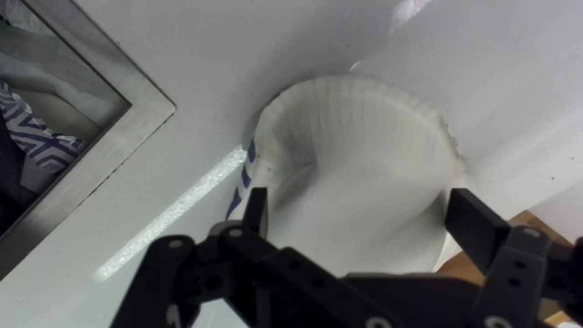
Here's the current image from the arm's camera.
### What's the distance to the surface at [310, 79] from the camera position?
Estimated at 173 mm.

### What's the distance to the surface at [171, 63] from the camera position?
Estimated at 171 mm.

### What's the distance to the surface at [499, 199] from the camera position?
Estimated at 196 mm.

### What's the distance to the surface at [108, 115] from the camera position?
Estimated at 361 mm.

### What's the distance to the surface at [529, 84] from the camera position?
Estimated at 171 mm.

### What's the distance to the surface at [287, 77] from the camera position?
Estimated at 173 mm.

